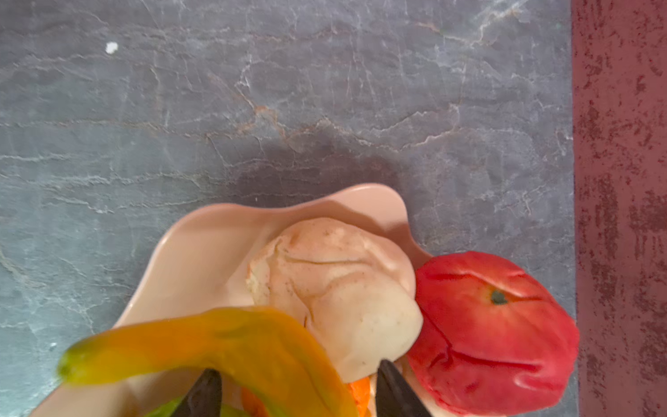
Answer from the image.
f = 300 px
From where the picture was taken, the red textured ball at (493, 335) is about 13 cm away.
Of point (618, 310) and point (487, 280), the more distant from the viewpoint is point (618, 310).
Of point (566, 208) and point (232, 99), the one with the larger depth is point (566, 208).
